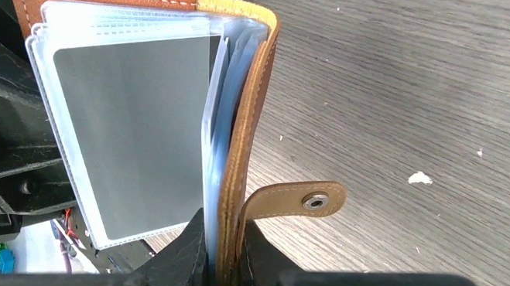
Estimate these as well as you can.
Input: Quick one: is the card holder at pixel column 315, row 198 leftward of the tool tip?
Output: No
